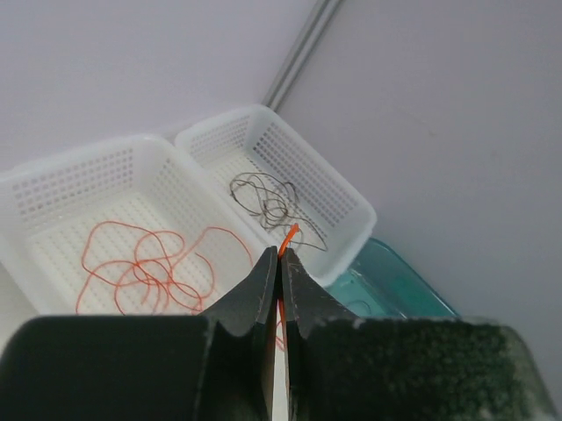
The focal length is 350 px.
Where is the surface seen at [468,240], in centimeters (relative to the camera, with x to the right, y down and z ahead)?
(36.5, 4.1, 62.0)

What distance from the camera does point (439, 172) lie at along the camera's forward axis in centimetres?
60.9

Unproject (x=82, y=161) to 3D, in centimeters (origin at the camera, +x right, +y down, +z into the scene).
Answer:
(-26.3, -8.0, 47.8)

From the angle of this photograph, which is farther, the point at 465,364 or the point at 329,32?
the point at 329,32

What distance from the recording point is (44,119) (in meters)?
0.401

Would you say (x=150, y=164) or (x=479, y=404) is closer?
(x=479, y=404)

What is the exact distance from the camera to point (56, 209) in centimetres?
49.1

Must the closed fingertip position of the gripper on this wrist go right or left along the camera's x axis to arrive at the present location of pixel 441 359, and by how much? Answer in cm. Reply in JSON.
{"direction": "right", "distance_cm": 1.6}

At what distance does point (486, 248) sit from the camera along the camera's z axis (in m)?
0.604

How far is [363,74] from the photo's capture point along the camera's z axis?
2.067ft

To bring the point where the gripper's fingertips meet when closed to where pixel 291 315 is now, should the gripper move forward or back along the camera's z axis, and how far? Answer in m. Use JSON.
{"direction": "back", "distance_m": 0.072}

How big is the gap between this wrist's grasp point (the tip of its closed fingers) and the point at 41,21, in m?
0.330

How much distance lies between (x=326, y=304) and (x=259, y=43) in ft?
1.908

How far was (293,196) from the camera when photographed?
0.767m

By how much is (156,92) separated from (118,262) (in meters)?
0.258

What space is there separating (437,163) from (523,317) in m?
0.322

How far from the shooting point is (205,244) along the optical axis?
22.40 inches

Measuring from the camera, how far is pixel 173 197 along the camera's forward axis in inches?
22.57

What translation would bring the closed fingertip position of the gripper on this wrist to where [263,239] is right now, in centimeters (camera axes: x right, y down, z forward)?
(-1.1, 1.6, 37.6)

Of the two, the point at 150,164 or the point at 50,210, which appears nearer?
the point at 50,210

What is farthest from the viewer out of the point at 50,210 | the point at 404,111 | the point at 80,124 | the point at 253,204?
the point at 253,204

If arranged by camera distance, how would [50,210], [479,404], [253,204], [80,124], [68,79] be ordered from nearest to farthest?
[479,404] < [68,79] < [80,124] < [50,210] < [253,204]

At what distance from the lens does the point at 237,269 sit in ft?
1.801

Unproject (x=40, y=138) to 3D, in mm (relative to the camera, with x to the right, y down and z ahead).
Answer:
(-282, -99, 420)

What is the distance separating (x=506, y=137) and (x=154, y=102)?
54.8cm

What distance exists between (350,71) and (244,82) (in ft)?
0.667

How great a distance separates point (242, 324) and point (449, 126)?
61.4 centimetres
